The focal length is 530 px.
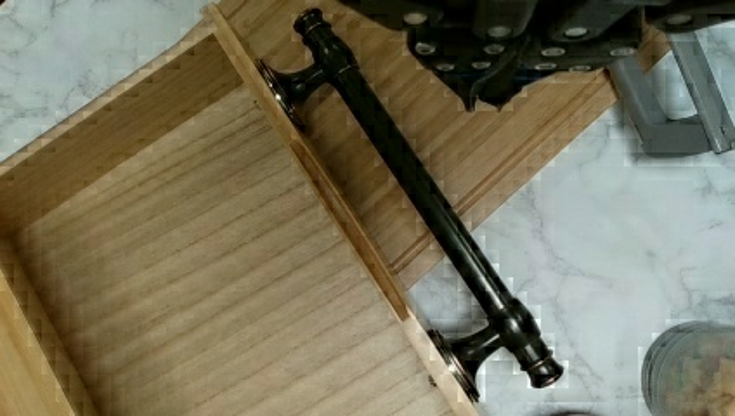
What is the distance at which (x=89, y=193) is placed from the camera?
0.46 meters

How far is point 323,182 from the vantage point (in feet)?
1.18

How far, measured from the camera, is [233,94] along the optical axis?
0.45 metres

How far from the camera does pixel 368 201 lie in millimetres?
442

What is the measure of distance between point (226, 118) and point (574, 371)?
1.147 feet

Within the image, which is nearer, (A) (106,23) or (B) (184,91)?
(B) (184,91)

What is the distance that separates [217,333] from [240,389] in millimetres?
48

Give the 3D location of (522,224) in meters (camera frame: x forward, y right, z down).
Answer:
(0.436, 0.120, 0.018)

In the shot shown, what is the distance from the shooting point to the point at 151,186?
0.45 metres

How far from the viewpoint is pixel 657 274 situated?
424mm

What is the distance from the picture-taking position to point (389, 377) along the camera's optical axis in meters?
0.42

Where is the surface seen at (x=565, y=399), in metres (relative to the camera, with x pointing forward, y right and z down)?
(0.421, 0.150, 0.155)

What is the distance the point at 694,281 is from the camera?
16.57 inches

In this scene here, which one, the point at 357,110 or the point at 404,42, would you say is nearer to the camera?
the point at 357,110

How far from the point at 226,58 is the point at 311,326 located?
22.1 centimetres

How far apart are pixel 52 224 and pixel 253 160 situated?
18.1 cm

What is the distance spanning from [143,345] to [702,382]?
0.41 m

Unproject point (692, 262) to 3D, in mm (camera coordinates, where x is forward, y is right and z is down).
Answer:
(423, 250, 47)

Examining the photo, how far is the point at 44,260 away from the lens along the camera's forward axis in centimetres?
45.2

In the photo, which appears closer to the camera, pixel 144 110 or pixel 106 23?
pixel 144 110

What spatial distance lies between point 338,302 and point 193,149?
0.582ft
